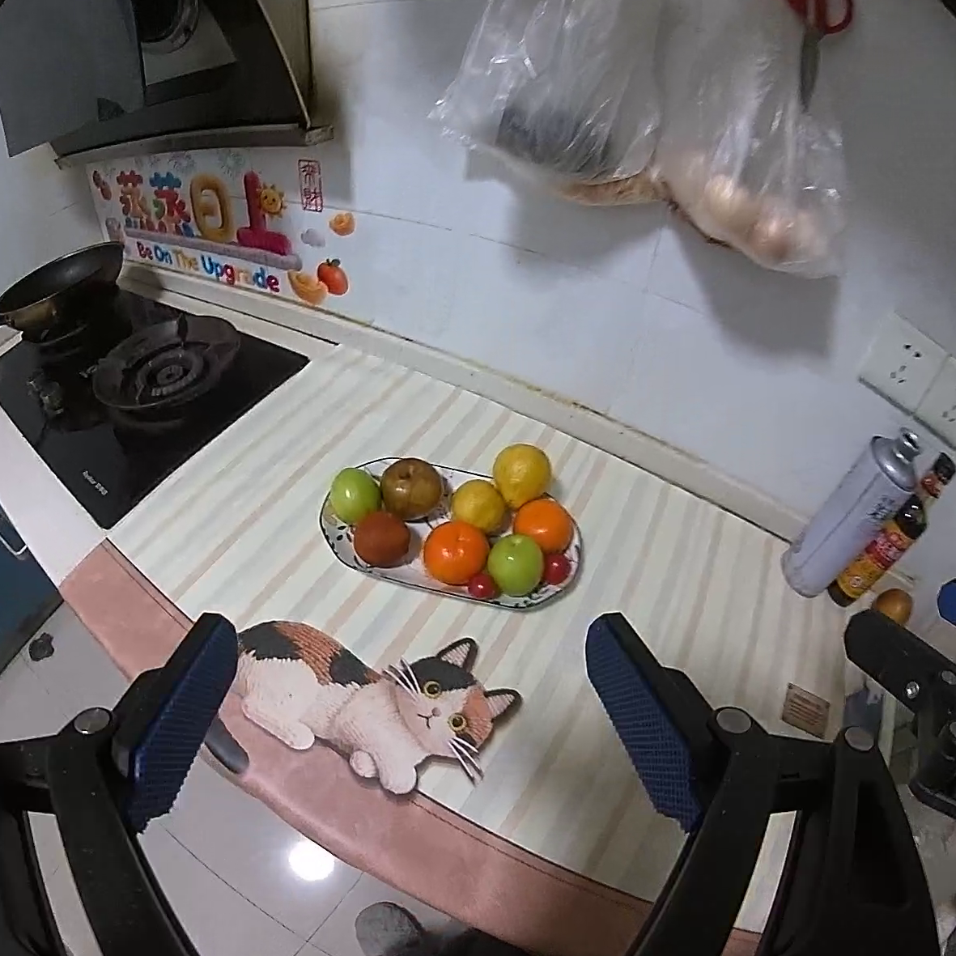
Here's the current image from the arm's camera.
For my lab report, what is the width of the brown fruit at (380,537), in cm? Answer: 5.6
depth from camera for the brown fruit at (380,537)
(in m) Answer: 0.471
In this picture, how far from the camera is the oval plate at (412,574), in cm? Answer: 49.2
